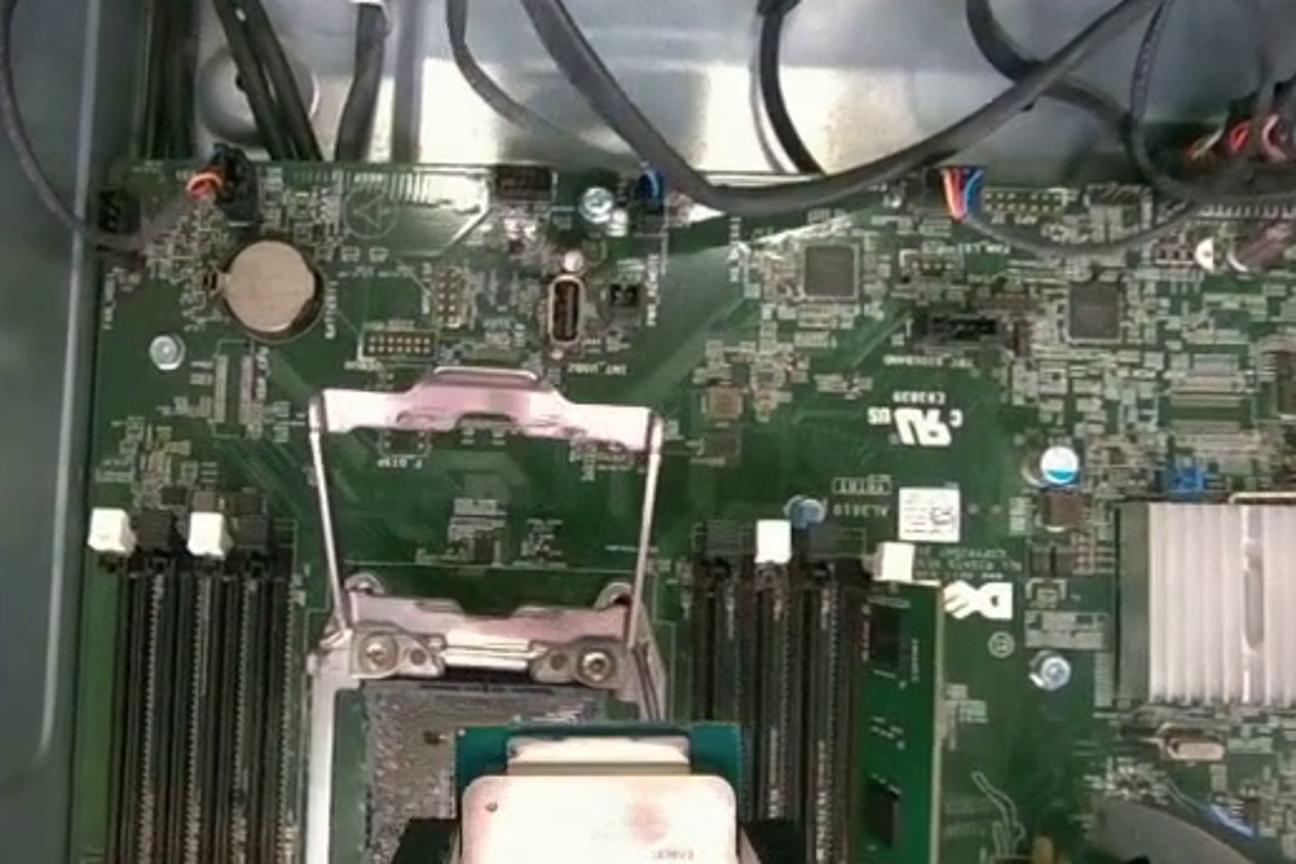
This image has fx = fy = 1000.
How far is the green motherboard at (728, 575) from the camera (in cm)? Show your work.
Actual size ≈ 23.5 cm
Edges: (86, 575), (1204, 575)
Apparent size = 1204 - 86 = 1118 px
Depth = focal length × actual size / apparent size = 1000 × 23.5 / 1118 = 21.0 cm
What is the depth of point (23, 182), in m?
0.195
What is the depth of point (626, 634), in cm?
21.2
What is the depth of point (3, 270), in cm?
19.0
